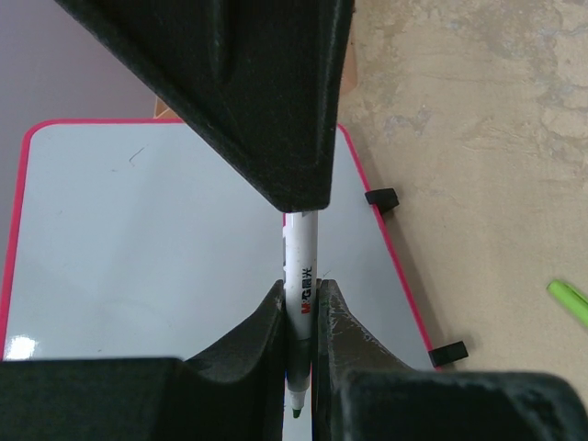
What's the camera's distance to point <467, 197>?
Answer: 13.7 inches
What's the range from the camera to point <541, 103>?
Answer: 12.7 inches
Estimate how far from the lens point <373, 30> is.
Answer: 19.3 inches
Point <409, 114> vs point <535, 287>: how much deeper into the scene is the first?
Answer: 5.1 inches
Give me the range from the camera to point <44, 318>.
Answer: 11.0 inches
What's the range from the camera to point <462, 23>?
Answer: 15.8 inches
